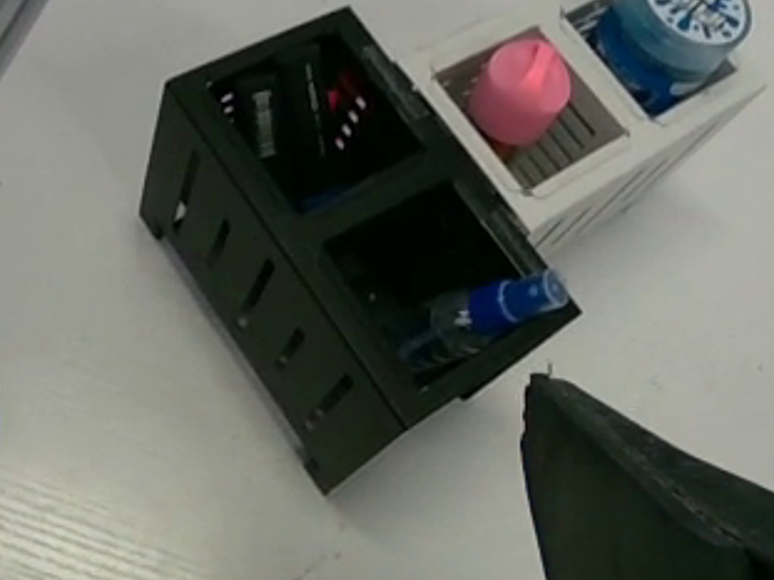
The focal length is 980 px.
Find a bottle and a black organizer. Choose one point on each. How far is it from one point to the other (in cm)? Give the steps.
Bottle: at (471, 319), depth ≈ 43.5 cm
Black organizer: at (304, 252), depth ≈ 41.7 cm
Offset across the image ≈ 8.0 cm
Depth offset = 43.5 - 41.7 = 1.8 cm
Straight-line distance = sqrt(offset across the image^2 + depth offset^2) = sqrt(8.0^2 + 1.8^2) = 8.2 cm
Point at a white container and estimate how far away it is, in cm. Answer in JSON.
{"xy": [598, 160], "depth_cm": 47.4}
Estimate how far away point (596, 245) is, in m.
0.615
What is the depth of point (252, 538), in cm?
49.4
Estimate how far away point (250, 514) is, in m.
0.498
